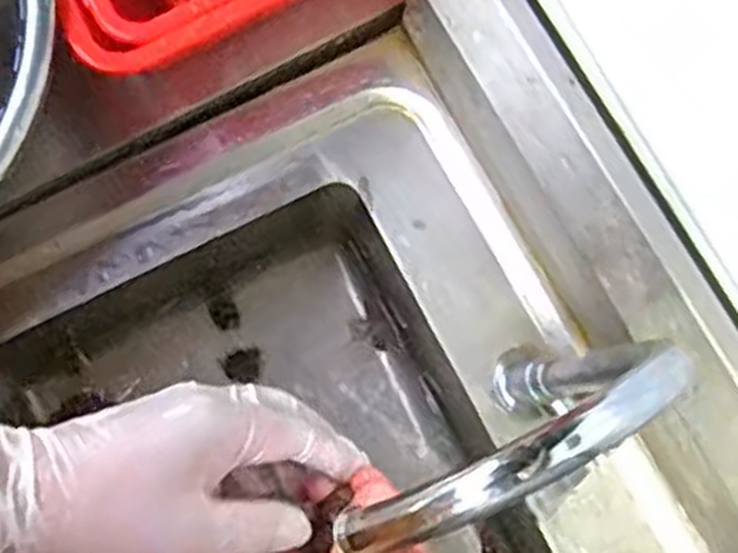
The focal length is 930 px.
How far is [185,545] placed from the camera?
39.6 centimetres

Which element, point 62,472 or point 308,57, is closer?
point 62,472

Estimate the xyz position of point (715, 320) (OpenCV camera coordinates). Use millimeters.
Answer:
(179, 21, 520)

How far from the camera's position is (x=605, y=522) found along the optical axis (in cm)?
59.8

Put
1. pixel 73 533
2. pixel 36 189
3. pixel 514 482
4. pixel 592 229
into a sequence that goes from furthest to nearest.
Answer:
pixel 36 189
pixel 592 229
pixel 73 533
pixel 514 482

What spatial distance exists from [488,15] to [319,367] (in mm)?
345

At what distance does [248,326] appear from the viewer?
30.03 inches

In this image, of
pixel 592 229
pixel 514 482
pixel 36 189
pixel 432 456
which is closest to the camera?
pixel 514 482

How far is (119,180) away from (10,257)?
0.291 feet

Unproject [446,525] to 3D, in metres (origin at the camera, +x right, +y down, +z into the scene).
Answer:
(0.025, 0.083, 0.330)

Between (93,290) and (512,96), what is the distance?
29.3 cm

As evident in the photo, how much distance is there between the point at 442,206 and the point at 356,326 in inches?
6.69

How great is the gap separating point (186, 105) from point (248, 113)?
0.04 meters

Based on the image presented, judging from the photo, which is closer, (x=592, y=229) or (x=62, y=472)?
(x=62, y=472)

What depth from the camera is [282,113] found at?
2.069ft

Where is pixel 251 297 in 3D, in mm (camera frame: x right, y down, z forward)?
(-97, 17, 759)

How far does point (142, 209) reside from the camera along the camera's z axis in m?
0.62

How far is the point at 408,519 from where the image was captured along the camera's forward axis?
33.5 cm

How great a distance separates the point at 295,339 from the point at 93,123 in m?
0.26

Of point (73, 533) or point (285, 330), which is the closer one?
point (73, 533)

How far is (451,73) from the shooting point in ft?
1.93

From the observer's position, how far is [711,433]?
1.766ft

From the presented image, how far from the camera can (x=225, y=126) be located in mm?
624
